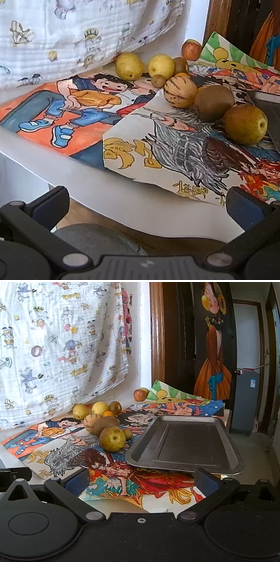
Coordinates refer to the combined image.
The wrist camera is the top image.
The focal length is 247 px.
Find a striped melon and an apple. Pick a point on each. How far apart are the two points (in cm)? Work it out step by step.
Striped melon: pixel (180, 91), depth ~ 36.0 cm
Apple: pixel (191, 49), depth ~ 72.1 cm
Offset in the image plane ~ 20.6 cm
Depth offset = 72.1 - 36.0 = 36.1 cm
Distance = sqrt(offset in the image plane**2 + depth offset**2) = sqrt(20.6**2 + 36.1**2) = 41.6 cm
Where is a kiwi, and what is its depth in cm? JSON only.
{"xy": [214, 103], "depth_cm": 33.5}
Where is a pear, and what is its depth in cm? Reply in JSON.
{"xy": [244, 123], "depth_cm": 28.7}
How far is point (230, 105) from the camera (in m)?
0.34
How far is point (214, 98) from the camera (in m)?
0.34
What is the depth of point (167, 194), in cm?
20.1
